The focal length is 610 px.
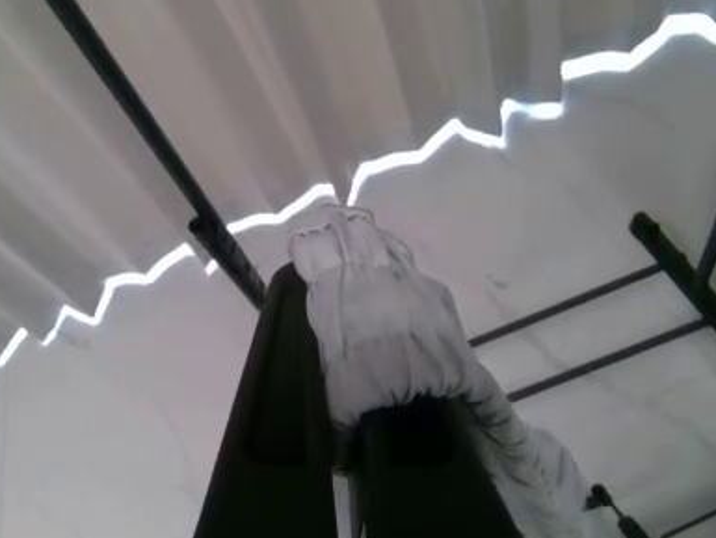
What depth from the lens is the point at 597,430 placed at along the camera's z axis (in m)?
1.218

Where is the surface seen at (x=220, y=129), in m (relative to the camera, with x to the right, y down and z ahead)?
(-0.331, -0.334, 1.426)

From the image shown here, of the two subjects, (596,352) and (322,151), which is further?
(322,151)

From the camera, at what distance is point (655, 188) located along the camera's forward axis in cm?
147.8

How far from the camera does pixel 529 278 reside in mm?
1427

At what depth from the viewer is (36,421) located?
1.516 m

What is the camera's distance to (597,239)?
1.441 metres

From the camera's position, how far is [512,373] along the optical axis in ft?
4.310

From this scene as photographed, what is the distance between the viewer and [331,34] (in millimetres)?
1355

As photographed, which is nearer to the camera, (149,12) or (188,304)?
(149,12)

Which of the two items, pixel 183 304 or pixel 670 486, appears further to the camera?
pixel 183 304

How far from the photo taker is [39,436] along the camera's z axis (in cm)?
148.7

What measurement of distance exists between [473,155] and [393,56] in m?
0.365

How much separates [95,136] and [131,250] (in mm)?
415

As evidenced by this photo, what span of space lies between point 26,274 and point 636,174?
153.6 centimetres

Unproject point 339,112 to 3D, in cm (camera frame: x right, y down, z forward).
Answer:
(-5.2, -38.7, 152.4)

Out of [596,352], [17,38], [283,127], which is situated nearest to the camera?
[17,38]

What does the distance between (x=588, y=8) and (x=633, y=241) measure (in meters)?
0.578

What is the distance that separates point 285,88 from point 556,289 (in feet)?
2.479

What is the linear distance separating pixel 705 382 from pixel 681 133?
62.9 cm

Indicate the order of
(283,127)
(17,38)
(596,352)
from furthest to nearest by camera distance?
1. (283,127)
2. (596,352)
3. (17,38)

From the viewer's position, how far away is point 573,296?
137.4 centimetres

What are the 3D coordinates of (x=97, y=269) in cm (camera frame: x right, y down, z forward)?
(-72.9, -0.1, 160.7)
